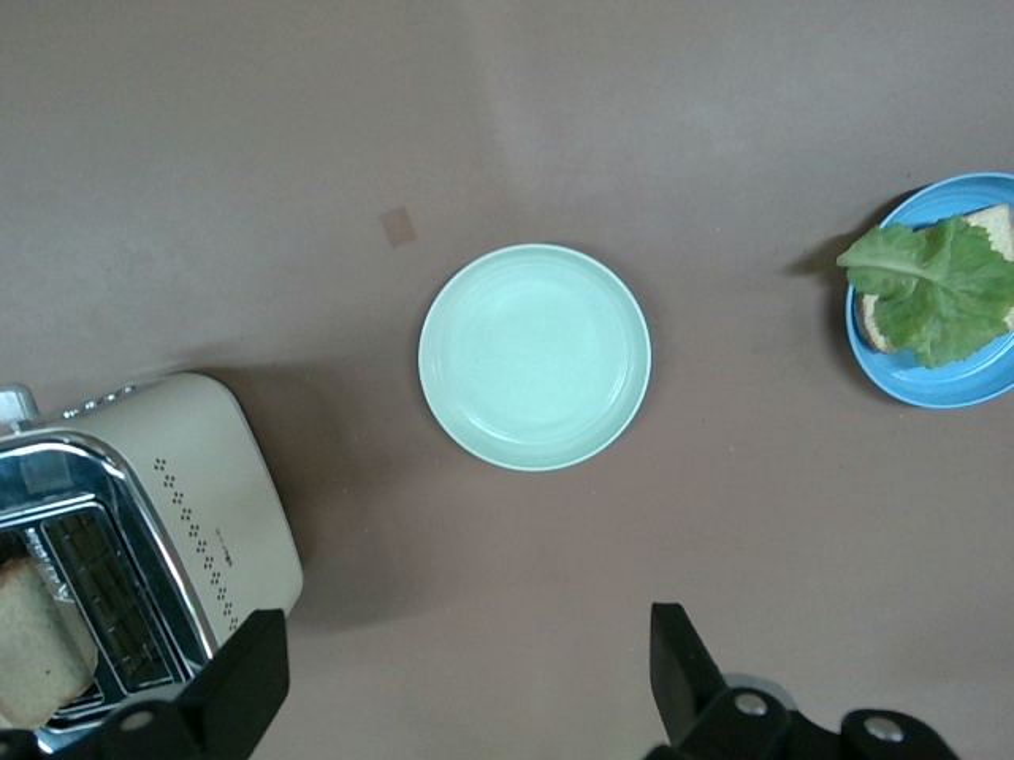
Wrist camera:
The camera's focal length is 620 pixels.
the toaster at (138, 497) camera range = 393 millimeters
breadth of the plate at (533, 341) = 201 millimeters
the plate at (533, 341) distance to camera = 540 millimeters
